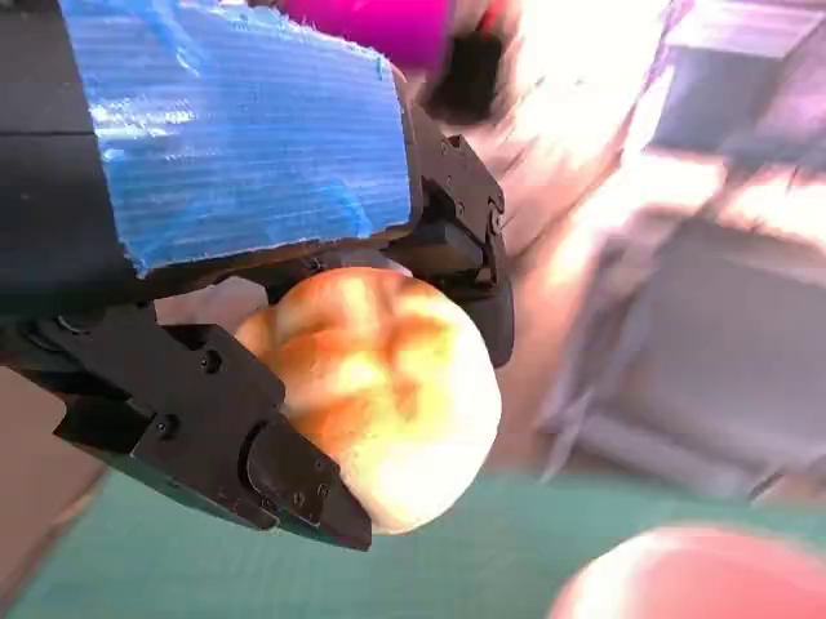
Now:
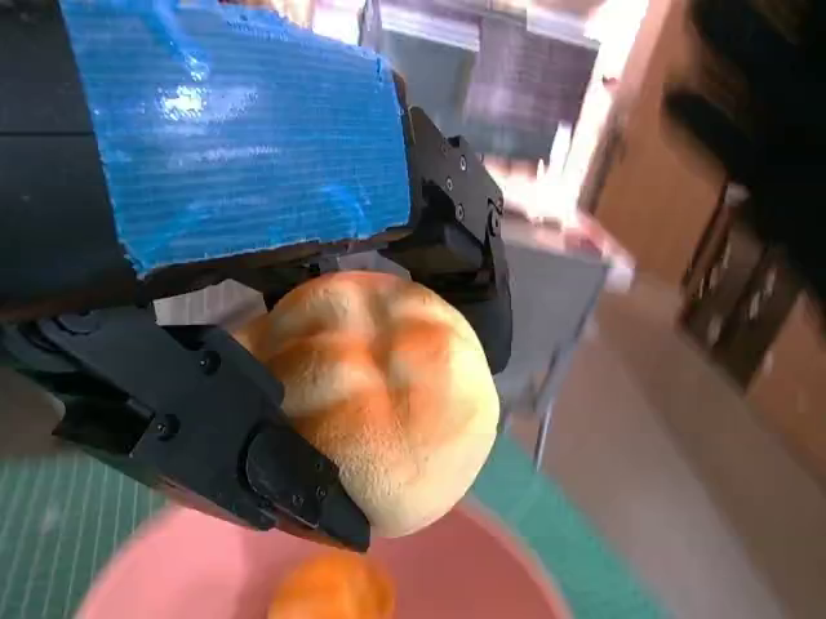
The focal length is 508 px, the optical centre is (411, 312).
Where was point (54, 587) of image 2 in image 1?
[392, 597]
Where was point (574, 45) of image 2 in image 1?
out of view
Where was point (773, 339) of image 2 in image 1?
out of view
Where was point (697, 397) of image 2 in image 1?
out of view
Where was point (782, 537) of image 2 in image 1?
out of view
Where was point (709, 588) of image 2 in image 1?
out of view
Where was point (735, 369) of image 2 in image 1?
out of view
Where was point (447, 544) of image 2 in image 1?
out of view
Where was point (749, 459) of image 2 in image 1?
out of view
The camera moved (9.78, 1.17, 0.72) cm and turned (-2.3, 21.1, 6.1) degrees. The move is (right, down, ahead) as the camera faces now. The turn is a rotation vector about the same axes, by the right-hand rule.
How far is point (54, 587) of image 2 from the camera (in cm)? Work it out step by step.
In image 1: (392, 597)
Lens distortion: small
Corrected for the turn = (392, 597) rotated by (2.3, -21.1, -6.1) degrees = (229, 601)
Disparity in x = 229 − 54 = 175 px
Pixels from centre = 229 − 411 = -182 px
Depth = (focal length × move right − pixels from centre × move ahead) / disparity = (508 × 9.78 − (-182) × 0.72) / 175 = (4968.24 − (-131.04)) / 175 = 5099.28 / 175 = 29.1 cm
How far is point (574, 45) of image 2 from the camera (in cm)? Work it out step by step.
In image 1: out of view, so can't triangulate
Depth by eye ≈ 117.2 cm
